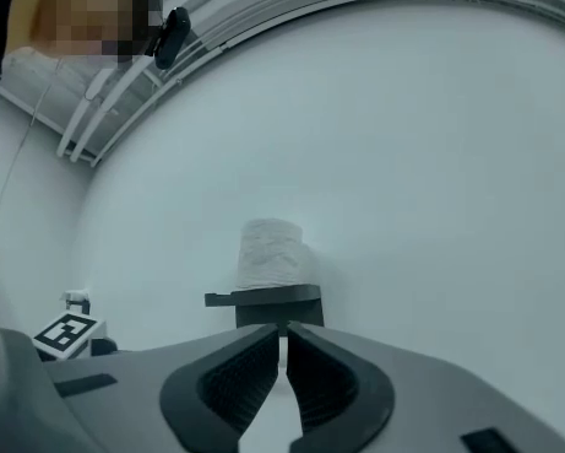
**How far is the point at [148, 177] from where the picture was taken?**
68.8 cm

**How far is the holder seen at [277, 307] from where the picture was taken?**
30.5 cm

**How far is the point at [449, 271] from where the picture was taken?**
22.4 cm

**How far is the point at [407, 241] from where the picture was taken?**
26.4 cm

